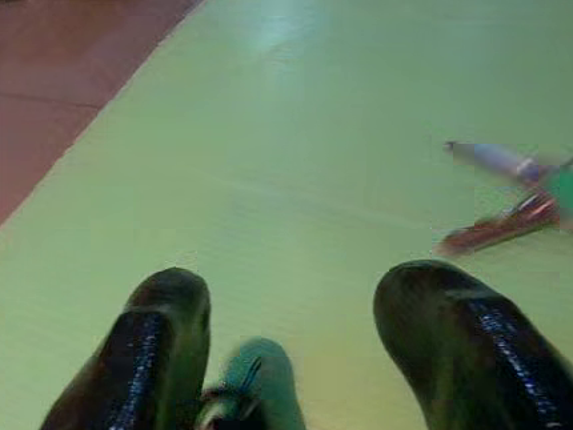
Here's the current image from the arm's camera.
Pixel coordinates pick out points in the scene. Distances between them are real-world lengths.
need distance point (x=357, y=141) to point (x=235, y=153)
About 4.3 cm apart.
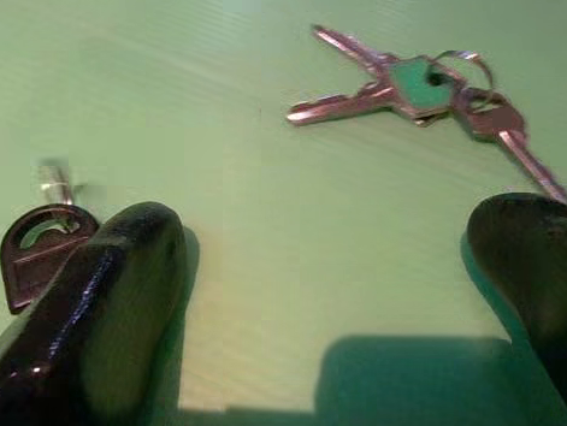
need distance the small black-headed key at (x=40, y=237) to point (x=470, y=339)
About 9.5 cm apart.
